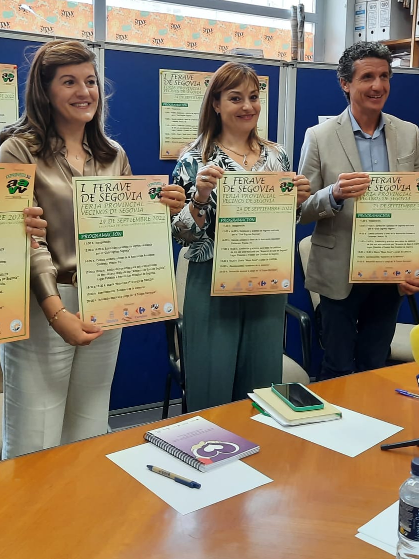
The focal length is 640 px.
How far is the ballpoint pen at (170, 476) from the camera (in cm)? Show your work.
Edge pixels: (146, 466), (200, 487)
True size parallel to the image plane ≈ 10.8 cm
Apparent size = √((200 − 146)² + (487 − 466)²) = 58 px
Depth = focal length × true size / apparent size = 640 × 10.8 / 58 = 119.2 cm
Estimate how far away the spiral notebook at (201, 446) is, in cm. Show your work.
Edge pixels: (144, 436), (258, 449)
True size parallel to the image plane ≈ 23.5 cm
Apparent size = √((258 − 144)² + (449 − 436)²) = 115 px
Depth = focal length × true size / apparent size = 640 × 23.5 / 115 = 130.8 cm
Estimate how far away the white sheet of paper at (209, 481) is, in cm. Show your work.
Edge pixels: (107, 454), (264, 484)
True size parallel to the image plane ≈ 30.0 cm
Apparent size = √((264 − 107)² + (484 − 454)²) = 160 px
Depth = focal length × true size / apparent size = 640 × 30.0 / 160 = 120.0 cm
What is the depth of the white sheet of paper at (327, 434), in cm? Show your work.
Edge pixels: (253, 416), (402, 428)
True size parallel to the image plane ≈ 33.0 cm
Apparent size = √((402 − 253)² + (428 − 416)²) = 149 px
Depth = focal length × true size / apparent size = 640 × 33.0 / 149 = 141.7 cm
